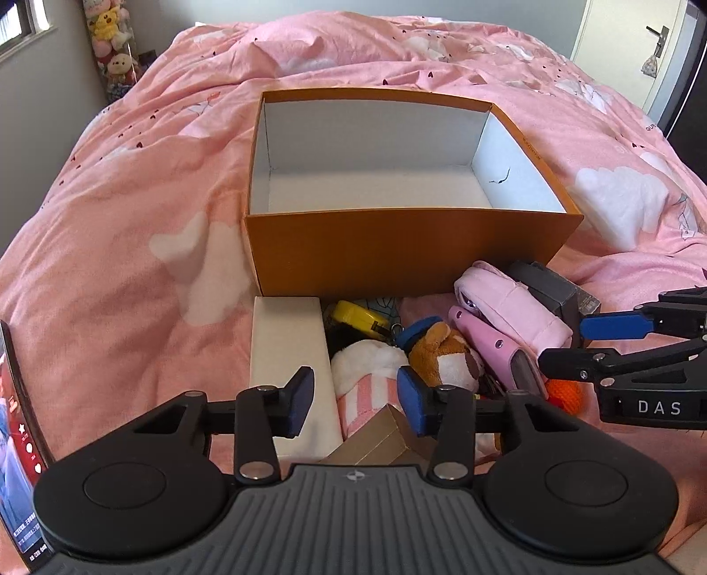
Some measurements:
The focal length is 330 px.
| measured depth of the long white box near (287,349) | 0.239 m. |
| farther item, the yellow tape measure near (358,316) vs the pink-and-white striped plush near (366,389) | The yellow tape measure. |
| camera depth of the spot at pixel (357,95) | 0.335 m. |
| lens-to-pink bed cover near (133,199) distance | 0.230 m. |
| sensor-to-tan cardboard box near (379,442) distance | 0.157 m. |
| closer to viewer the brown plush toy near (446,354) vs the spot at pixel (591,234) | The brown plush toy near (446,354). |
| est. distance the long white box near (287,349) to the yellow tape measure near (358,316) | 0.068 m. |
